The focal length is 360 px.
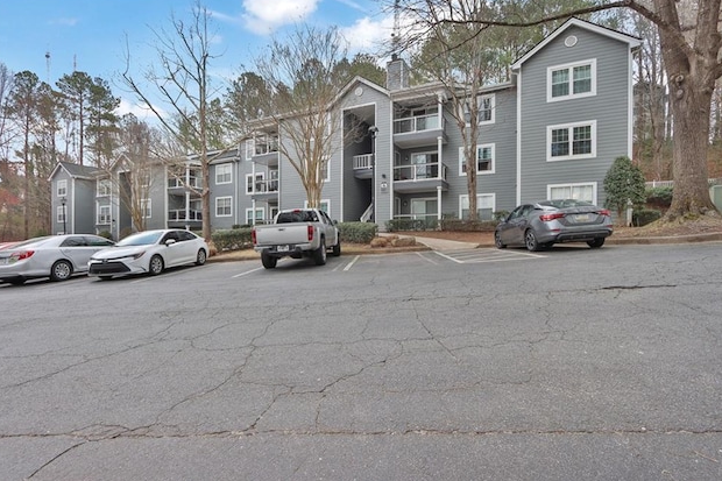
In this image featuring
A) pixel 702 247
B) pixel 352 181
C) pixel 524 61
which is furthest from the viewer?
pixel 352 181

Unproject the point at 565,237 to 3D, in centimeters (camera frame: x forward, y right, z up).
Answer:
(925, 531, 9)

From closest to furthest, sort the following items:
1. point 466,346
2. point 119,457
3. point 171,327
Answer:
point 119,457
point 466,346
point 171,327

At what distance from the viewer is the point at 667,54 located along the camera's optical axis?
11024 mm

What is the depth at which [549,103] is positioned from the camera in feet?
62.2

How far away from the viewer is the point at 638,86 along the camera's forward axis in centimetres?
3040

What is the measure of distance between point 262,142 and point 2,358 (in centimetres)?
1785

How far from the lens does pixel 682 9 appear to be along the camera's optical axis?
1992 centimetres

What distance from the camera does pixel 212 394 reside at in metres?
2.90

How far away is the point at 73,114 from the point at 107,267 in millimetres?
37469

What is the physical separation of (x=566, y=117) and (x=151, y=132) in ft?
84.1

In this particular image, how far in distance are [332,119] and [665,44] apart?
41.6 ft

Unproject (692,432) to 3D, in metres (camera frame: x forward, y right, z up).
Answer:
(2.09, 1.95, -1.13)

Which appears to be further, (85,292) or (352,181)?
(352,181)

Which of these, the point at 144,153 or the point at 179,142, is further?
the point at 144,153

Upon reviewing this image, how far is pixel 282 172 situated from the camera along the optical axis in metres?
25.7

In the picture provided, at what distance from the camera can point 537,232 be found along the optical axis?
970 centimetres

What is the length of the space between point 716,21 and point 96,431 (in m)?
15.9

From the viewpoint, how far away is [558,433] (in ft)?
7.09

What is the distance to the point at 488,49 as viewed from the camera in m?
19.7

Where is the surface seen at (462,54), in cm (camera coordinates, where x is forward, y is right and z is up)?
(1773, 508, 928)

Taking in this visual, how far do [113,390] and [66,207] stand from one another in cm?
4409

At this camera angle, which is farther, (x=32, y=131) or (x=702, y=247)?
(x=32, y=131)
